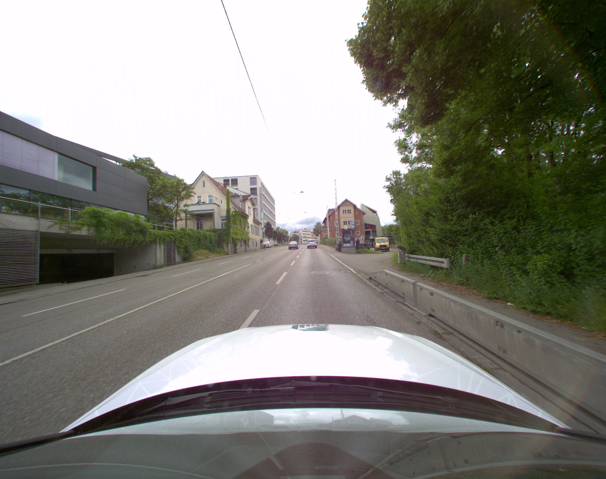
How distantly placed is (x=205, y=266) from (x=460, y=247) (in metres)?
15.4

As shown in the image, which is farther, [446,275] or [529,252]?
[446,275]

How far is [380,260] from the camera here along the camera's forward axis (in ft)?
50.1

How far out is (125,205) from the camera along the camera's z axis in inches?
881

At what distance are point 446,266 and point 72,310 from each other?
10900 mm

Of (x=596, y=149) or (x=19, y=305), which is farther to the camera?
(x=19, y=305)

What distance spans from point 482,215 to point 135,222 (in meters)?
20.5

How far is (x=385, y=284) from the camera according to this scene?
690cm

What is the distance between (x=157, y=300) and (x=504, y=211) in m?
10.6

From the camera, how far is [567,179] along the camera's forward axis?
5.93 meters

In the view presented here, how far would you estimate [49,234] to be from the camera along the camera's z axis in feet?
39.7

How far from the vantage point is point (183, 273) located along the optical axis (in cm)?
1277

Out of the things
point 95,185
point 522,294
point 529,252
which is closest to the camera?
point 522,294

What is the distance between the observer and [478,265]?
19.9ft

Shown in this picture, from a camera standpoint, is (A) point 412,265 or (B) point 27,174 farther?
(B) point 27,174

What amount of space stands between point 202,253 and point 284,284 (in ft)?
69.6

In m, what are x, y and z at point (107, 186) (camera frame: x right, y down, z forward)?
(-18.04, -4.61, 20.45)

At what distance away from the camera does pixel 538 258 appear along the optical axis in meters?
4.52

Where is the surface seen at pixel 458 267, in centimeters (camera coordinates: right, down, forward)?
(457, 87, 685)

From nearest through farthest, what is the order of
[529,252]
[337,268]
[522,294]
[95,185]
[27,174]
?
[522,294] → [529,252] → [337,268] → [27,174] → [95,185]

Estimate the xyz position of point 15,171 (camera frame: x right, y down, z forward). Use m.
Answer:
(-18.16, -4.07, 14.09)

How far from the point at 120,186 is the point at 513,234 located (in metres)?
29.0

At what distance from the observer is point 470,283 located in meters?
5.95
